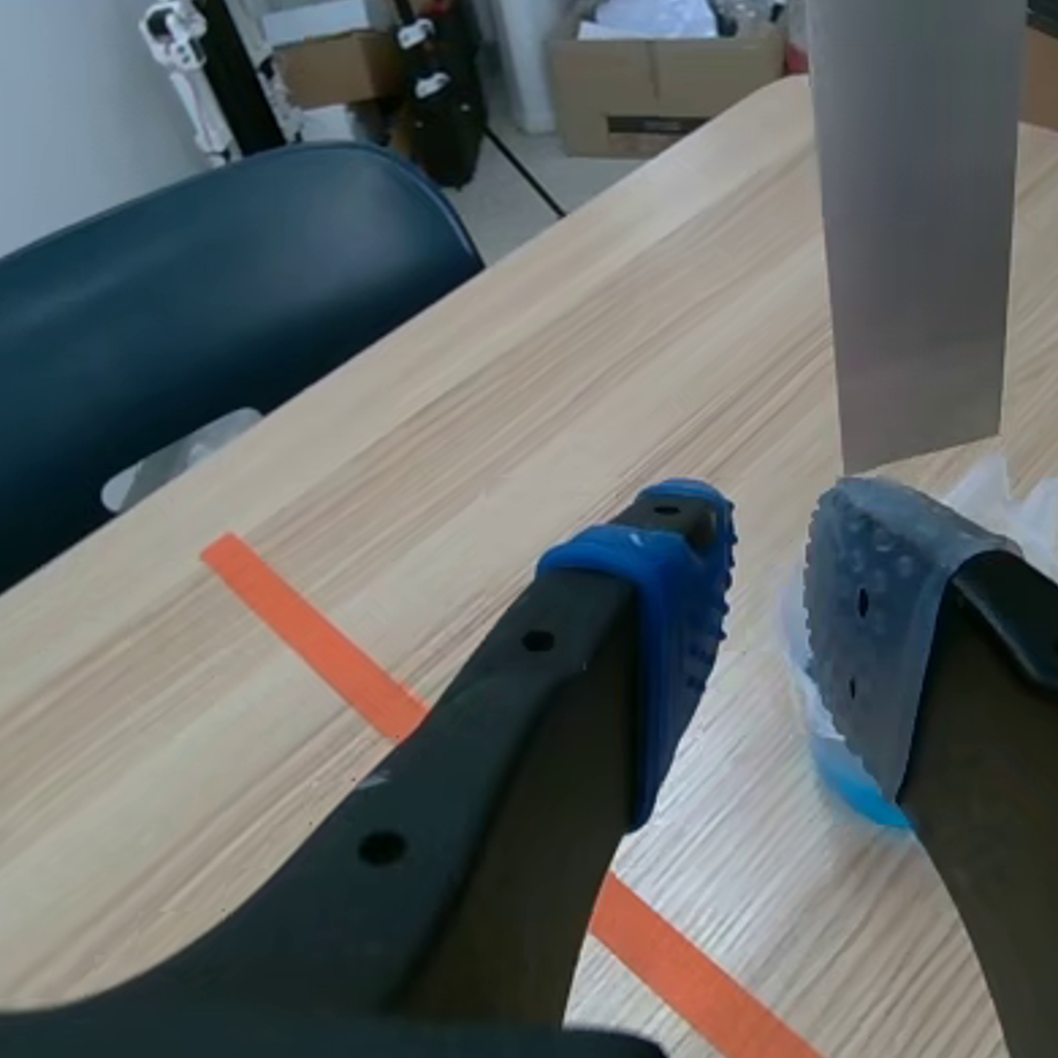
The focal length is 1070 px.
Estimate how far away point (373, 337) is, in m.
0.69
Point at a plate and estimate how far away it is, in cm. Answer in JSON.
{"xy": [910, 166], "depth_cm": 25.1}
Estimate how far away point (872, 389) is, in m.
0.29
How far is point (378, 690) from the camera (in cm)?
44.7
